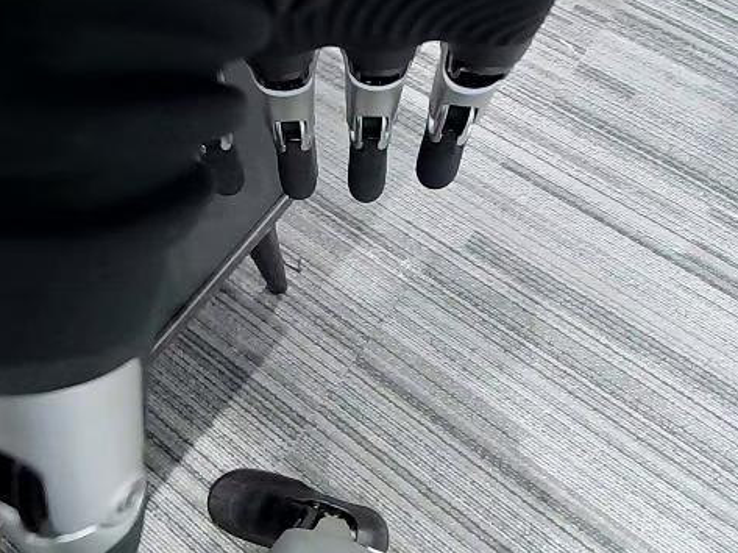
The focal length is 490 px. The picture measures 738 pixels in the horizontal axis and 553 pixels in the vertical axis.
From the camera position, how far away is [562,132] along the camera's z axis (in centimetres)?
71.9

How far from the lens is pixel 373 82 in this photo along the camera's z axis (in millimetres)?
145

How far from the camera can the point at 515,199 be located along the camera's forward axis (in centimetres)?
67.5

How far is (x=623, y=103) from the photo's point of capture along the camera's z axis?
2.422ft

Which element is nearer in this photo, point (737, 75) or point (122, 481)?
point (122, 481)

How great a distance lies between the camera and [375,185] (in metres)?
0.19

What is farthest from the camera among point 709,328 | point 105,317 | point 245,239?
point 709,328

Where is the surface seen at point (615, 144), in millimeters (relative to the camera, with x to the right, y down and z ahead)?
(330, -176, 710)

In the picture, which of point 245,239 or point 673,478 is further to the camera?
point 673,478

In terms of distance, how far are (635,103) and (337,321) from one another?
1.708 feet

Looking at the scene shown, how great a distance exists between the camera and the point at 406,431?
1.813 feet

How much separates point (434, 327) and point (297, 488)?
24.6 centimetres

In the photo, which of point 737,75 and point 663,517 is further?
point 737,75

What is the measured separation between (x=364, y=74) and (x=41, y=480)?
0.12m

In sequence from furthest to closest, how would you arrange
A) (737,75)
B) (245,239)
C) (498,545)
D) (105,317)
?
(737,75), (498,545), (245,239), (105,317)

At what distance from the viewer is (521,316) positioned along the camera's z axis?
0.61 m

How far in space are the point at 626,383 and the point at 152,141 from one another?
24.52 inches

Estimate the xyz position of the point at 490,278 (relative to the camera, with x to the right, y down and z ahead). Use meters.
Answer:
(0.150, 0.004, 0.629)

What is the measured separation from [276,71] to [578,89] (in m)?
0.73

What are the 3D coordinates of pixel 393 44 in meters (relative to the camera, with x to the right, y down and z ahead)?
(0.003, -0.035, 0.076)

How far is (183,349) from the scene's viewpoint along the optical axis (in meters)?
0.59

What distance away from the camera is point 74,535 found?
0.08 meters

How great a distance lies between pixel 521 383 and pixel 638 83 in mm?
479
